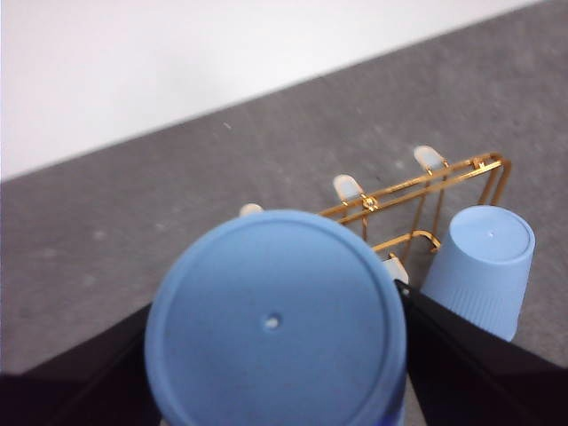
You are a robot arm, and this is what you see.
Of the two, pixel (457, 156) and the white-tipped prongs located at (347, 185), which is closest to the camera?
the white-tipped prongs located at (347, 185)

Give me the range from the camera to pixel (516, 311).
31.9cm

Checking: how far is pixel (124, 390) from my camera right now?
9.0cm

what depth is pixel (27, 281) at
50.7cm

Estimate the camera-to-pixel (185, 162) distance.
62.1cm

